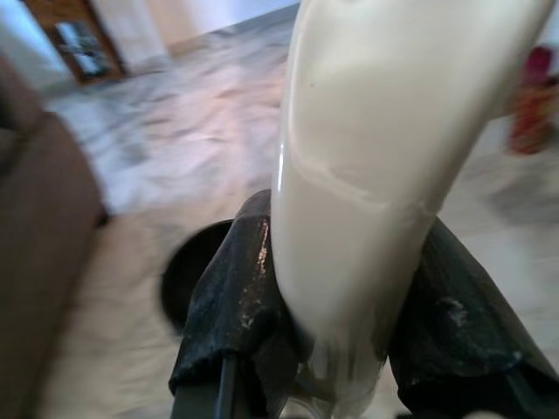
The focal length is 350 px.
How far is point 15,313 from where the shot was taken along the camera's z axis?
82.7 centimetres

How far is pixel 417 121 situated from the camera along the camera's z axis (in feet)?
0.212

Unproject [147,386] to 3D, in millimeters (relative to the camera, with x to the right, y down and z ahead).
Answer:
(-324, 441, 855)

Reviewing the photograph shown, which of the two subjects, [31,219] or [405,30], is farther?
[31,219]

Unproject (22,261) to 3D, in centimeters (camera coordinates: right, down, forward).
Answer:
(-63.5, 14.0, 86.7)

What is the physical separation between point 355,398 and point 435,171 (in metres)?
0.051

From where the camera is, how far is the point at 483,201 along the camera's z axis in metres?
0.979

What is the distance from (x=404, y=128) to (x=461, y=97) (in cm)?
1.1

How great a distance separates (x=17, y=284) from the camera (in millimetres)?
845

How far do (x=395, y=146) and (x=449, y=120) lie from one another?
1.0cm

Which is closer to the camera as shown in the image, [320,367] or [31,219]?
[320,367]

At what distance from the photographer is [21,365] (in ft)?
2.690

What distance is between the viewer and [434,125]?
6.5 centimetres

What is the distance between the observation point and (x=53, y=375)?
0.927m

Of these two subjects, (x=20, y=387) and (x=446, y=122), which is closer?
(x=446, y=122)

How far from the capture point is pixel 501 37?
0.190 ft

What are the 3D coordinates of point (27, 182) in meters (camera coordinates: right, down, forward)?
(-0.663, -0.059, 0.924)

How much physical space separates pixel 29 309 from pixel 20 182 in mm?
319

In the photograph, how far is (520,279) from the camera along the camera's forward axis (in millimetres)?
829
